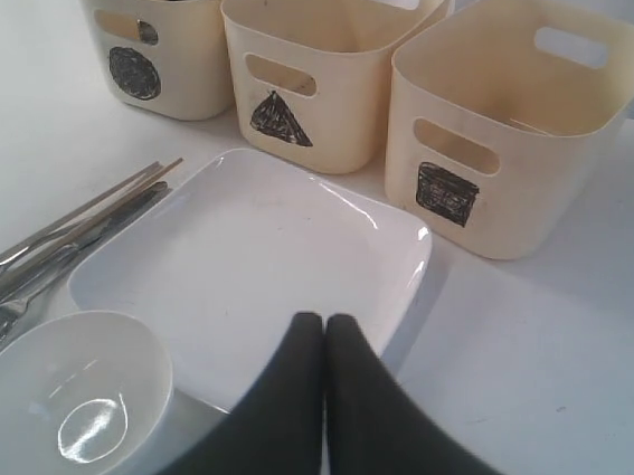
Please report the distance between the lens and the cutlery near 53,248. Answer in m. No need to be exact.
0.46 meters.
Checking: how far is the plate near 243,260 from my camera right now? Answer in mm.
462 millimeters.
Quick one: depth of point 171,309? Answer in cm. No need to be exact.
42 centimeters.
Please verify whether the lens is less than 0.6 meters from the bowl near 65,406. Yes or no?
Yes.
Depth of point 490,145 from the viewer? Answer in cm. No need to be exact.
37 centimeters.
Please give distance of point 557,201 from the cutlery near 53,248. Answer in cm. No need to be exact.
40 centimeters.
